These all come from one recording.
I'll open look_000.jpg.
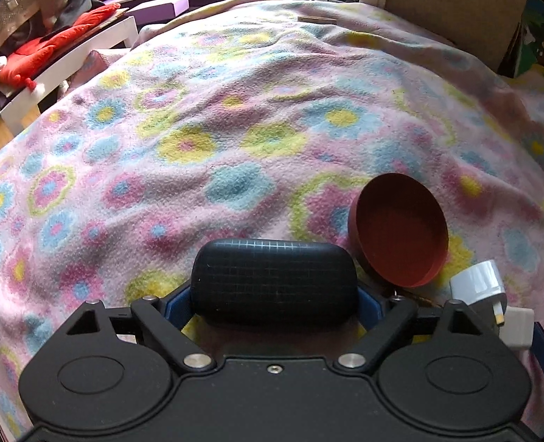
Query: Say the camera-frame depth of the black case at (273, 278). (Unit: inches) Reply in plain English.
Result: The camera sees the black case at (273, 278) at a depth of 4.7 in.
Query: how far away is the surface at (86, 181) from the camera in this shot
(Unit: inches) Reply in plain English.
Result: The photo places the surface at (86, 181) at a depth of 8.1 in.
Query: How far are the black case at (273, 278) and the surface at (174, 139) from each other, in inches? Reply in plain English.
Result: A string stretched from the black case at (273, 278) to the surface at (174, 139) would measure 6.8 in.
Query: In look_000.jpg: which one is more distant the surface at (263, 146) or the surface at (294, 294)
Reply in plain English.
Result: Depth comparison of the surface at (263, 146) and the surface at (294, 294): the farther is the surface at (263, 146).
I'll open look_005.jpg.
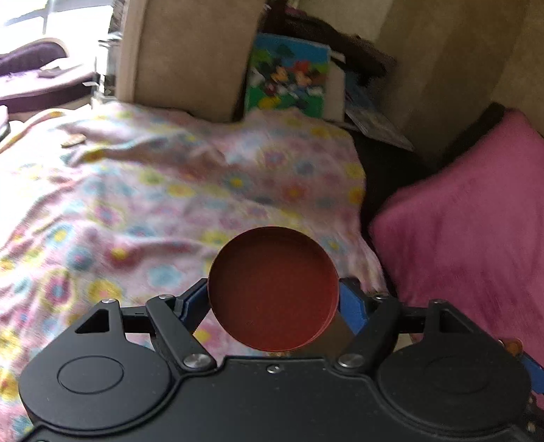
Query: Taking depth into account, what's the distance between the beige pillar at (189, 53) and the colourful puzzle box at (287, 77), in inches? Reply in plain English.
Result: The vector from the beige pillar at (189, 53) to the colourful puzzle box at (287, 77) has a length of 12.1 in.
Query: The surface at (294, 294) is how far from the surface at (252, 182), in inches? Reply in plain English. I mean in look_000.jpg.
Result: In the real scene, the surface at (252, 182) and the surface at (294, 294) are separated by 3.8 in, point to point.
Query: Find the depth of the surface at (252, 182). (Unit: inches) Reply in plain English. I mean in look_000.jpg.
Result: From where the picture was taken, the surface at (252, 182) is about 7.3 in away.
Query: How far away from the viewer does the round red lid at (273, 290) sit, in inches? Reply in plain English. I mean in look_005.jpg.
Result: The depth at the round red lid at (273, 290) is 5.6 in.
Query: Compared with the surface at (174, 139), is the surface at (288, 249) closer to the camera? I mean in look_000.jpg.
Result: Yep
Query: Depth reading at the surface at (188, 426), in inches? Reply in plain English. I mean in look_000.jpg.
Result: The surface at (188, 426) lies at roughly 1.6 in from the camera.
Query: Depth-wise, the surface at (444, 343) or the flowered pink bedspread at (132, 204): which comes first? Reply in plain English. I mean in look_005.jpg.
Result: Of the surface at (444, 343) and the flowered pink bedspread at (132, 204), nearest the camera position is the surface at (444, 343).
